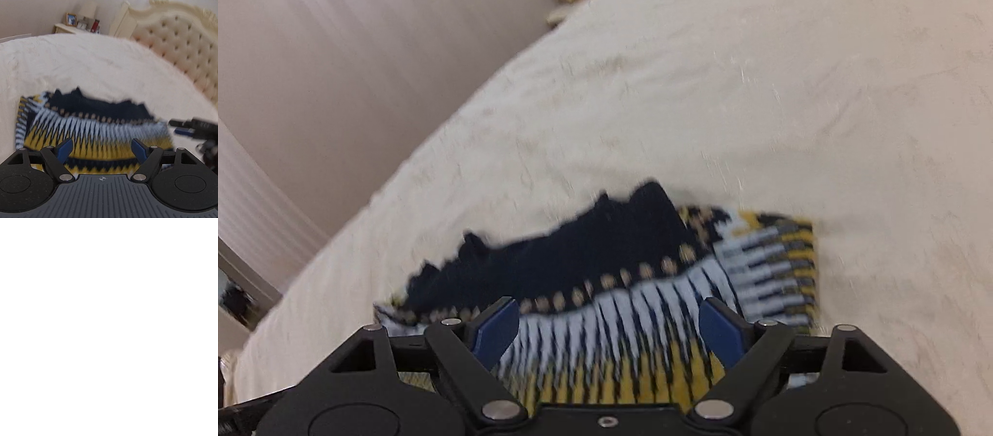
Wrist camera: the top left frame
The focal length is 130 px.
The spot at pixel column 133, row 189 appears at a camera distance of 5.1 centimetres.
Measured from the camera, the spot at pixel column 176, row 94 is 73.2 centimetres away.
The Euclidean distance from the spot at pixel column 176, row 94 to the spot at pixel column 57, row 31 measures 128.9 centimetres.
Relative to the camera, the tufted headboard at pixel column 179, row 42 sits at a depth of 97.1 centimetres.
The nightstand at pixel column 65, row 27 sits 105.4 centimetres from the camera.
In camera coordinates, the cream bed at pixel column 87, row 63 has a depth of 44.9 centimetres.
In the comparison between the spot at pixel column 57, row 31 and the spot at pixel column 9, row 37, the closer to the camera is the spot at pixel column 9, row 37.
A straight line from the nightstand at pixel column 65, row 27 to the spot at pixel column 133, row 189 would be 141.7 centimetres long.
